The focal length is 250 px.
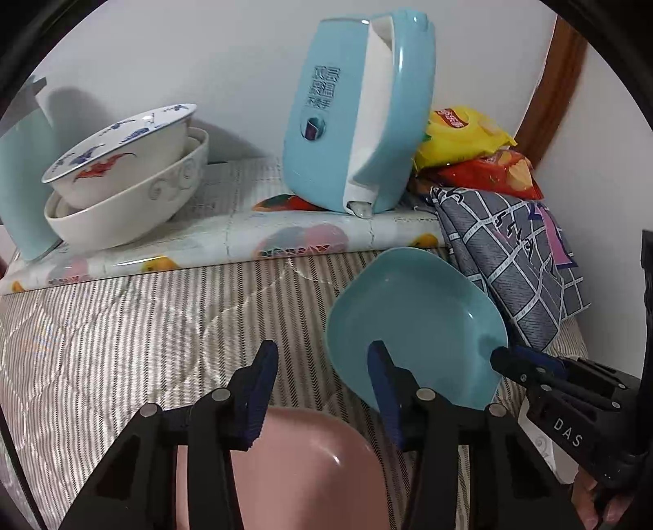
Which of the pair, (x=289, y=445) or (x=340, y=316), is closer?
(x=289, y=445)

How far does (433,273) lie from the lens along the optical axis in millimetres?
203

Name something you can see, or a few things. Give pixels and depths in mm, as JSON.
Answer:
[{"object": "pink plate", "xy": [310, 469], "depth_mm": 120}, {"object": "fruit-print mat", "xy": [245, 241], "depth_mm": 191}]

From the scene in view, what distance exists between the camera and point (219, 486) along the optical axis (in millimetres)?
37

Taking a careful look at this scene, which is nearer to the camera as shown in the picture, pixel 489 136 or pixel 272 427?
pixel 272 427

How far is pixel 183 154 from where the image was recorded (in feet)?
0.620

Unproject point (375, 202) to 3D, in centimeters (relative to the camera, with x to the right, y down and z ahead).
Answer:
(5.2, -7.9, 23.3)

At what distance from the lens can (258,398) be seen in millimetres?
76

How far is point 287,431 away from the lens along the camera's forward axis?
0.393 feet

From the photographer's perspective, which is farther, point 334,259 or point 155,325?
point 334,259

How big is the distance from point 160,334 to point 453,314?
0.242 m

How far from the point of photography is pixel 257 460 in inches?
4.73

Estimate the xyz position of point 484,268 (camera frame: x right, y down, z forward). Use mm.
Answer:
(144, -14, 189)

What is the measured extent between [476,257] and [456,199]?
0.193 ft

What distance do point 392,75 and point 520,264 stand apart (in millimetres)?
192

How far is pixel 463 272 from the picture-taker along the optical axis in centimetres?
21.1

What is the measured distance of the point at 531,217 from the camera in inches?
8.68

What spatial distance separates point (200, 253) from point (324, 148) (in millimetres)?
137
